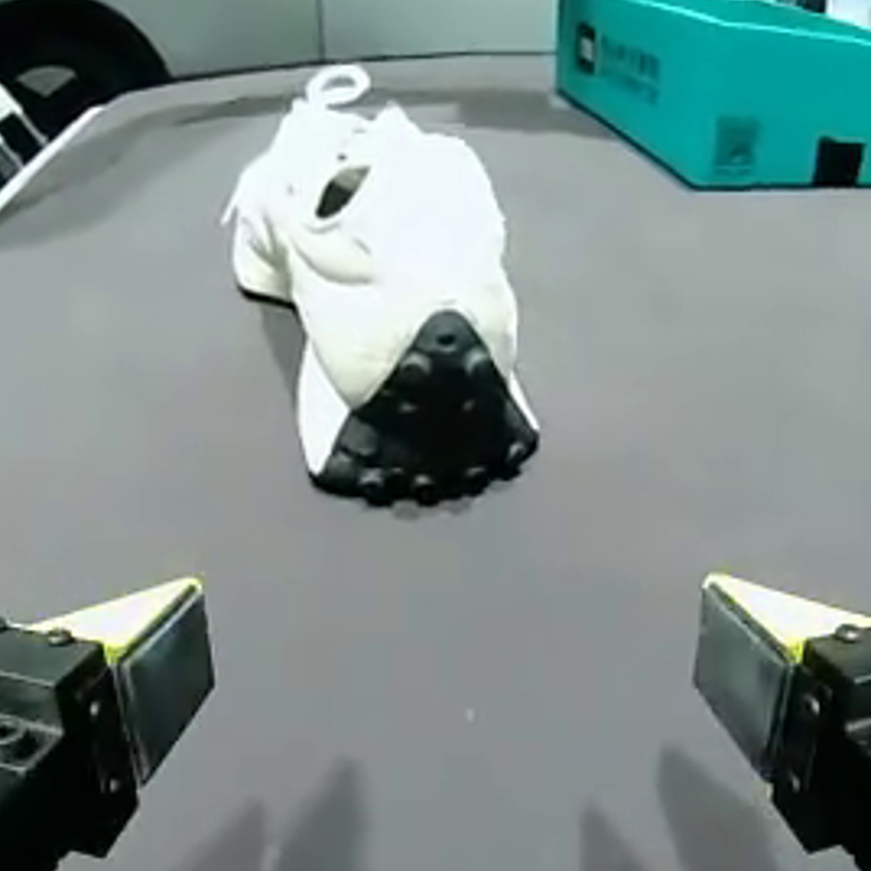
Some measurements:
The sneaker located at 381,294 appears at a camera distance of 22.5 centimetres.
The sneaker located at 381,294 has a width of 7.8 centimetres.
